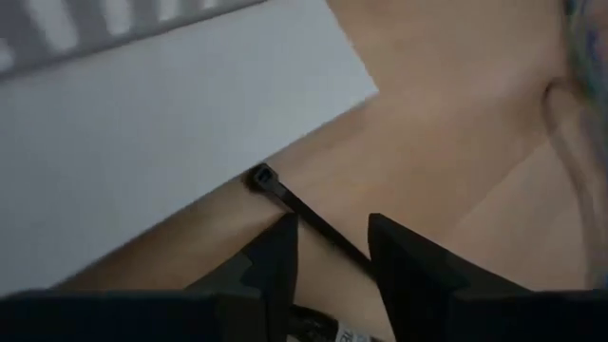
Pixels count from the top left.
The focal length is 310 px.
> What's the z-distance of the ziptie seen at column 307, row 217 from the camera?
It's about 11 centimeters away.
> If I'm looking through this camera, how far away is pixel column 193, row 185?
Maybe 9 centimeters.
> Could you estimate how far pixel column 507, row 147 is from the camera?
Close to 16 centimeters.
> Which of these is closer to the viewer: pixel column 407, row 138 or pixel column 35, row 88?
Should be pixel column 35, row 88.
> Find which of pixel column 164, row 160 and pixel column 523, row 183 lies farther from the camera.
Pixel column 523, row 183, by depth.
> the depth at pixel column 460, row 199?
It's about 14 centimeters away.
